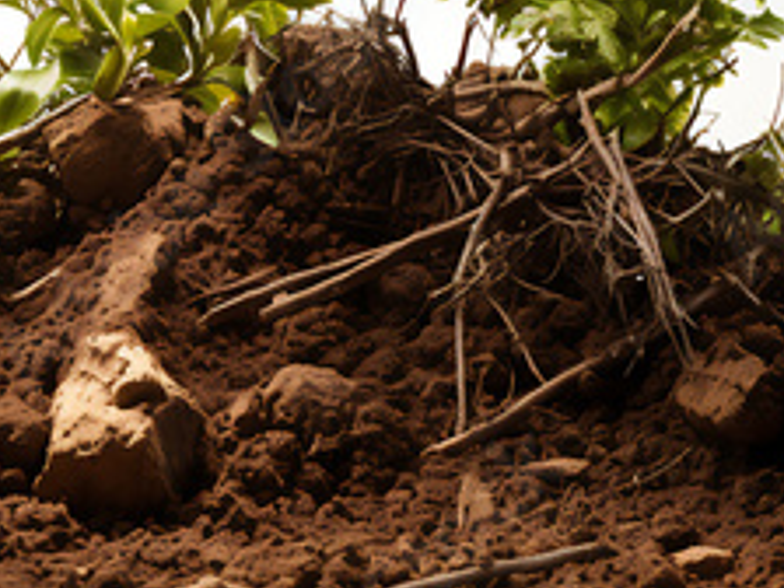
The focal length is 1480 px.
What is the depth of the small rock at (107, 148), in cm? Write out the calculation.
Endpoints: (45, 138), (186, 138)
Physical size ≈ 32.8 cm
Size in the image = 186 − 45 = 141 px
Distance from the camera = focal length × physical size ÷ size in the image = 1480 × 32.8 ÷ 141 = 344.3 cm
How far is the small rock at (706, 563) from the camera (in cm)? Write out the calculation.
Endpoints: (670, 559), (734, 559)
Physical size ≈ 11.1 cm
Size in the image = 734 − 670 = 64 px
Distance from the camera = focal length × physical size ÷ size in the image = 1480 × 11.1 ÷ 64 = 256.7 cm
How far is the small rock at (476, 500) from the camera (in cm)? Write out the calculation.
Endpoints: (472, 472), (472, 529)
Physical size ≈ 10.3 cm
Size in the image = 529 − 472 = 57 px
Distance from the camera = focal length × physical size ÷ size in the image = 1480 × 10.3 ÷ 57 = 267.4 cm
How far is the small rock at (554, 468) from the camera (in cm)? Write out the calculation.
Endpoints: (519, 470), (587, 470)
Physical size ≈ 12.7 cm
Size in the image = 587 − 519 = 68 px
Distance from the camera = focal length × physical size ÷ size in the image = 1480 × 12.7 ÷ 68 = 276.4 cm
